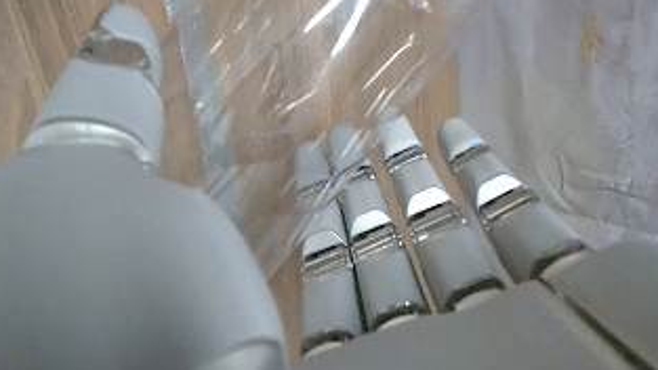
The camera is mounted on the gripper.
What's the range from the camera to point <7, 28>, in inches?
Maybe 7.7 in.
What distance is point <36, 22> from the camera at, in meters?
The camera is 0.203 m from point <36, 22>.
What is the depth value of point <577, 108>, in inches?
Roughly 14.6 in from the viewpoint.
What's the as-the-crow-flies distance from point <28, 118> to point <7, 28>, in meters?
I get 0.034 m.
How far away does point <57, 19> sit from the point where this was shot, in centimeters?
Maybe 20.8 cm.
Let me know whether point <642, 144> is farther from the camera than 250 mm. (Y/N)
Y
